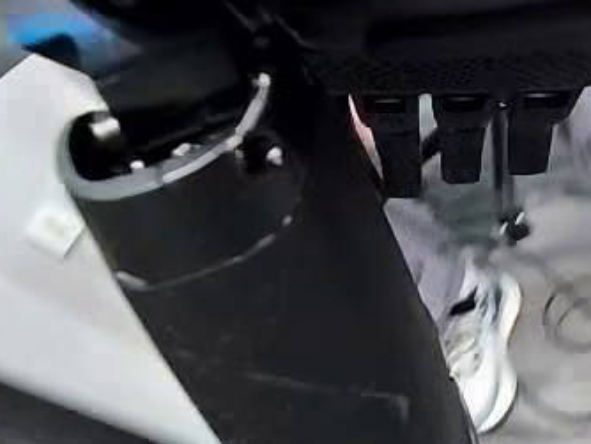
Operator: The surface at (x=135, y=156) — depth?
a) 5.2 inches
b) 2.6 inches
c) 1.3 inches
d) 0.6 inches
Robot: b
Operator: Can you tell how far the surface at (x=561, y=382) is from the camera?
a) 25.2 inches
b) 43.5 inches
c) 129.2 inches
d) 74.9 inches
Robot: a
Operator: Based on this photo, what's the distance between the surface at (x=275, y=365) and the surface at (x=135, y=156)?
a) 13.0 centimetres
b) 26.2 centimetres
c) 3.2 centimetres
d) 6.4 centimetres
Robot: c
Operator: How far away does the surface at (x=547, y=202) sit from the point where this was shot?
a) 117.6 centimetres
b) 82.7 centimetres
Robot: b
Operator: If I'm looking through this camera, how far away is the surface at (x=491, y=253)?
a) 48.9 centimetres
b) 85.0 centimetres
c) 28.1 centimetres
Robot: b
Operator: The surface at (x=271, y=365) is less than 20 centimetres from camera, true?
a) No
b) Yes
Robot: b
